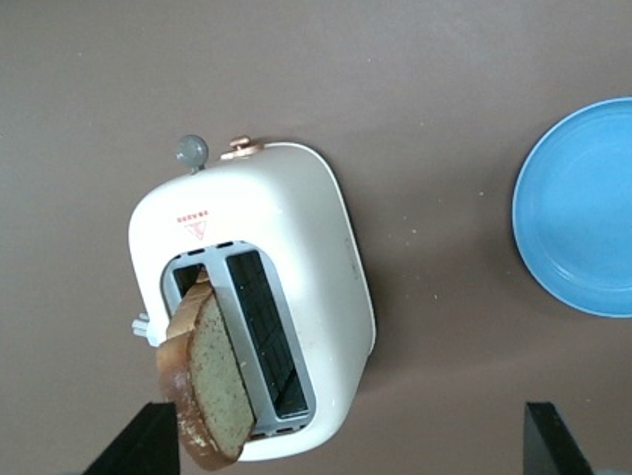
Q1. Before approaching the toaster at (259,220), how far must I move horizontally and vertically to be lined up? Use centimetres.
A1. left by 8.1 centimeters, then up by 2.2 centimeters

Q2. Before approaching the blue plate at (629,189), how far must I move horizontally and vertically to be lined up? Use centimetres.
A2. right by 22.7 centimeters, then up by 3.3 centimeters

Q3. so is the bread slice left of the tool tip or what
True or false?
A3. true

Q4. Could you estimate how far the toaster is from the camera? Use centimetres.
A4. roughly 40.6 centimeters

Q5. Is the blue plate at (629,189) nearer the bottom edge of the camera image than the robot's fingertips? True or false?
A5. false

